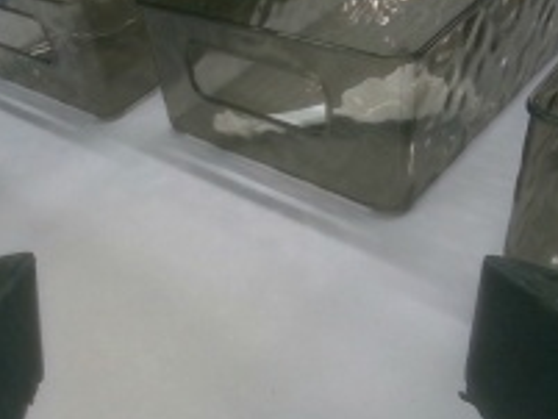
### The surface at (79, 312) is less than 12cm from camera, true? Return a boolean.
false

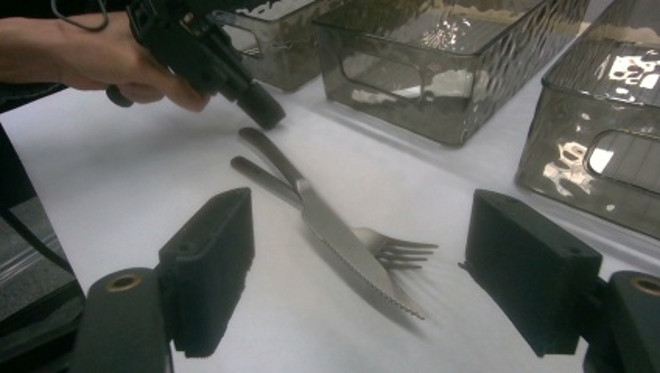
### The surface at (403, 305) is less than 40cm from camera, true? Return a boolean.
true

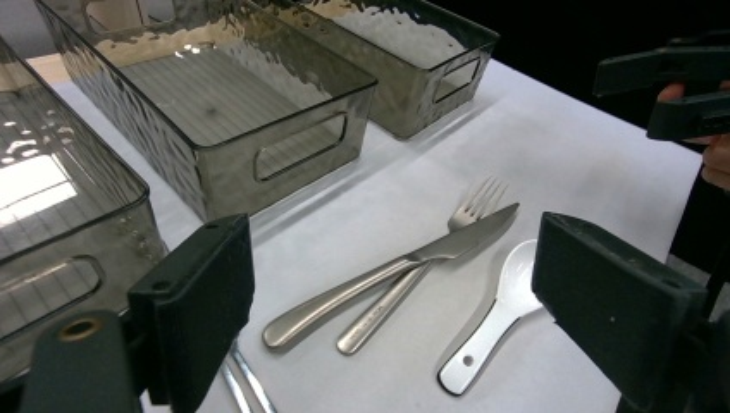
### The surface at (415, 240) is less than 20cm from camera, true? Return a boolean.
false

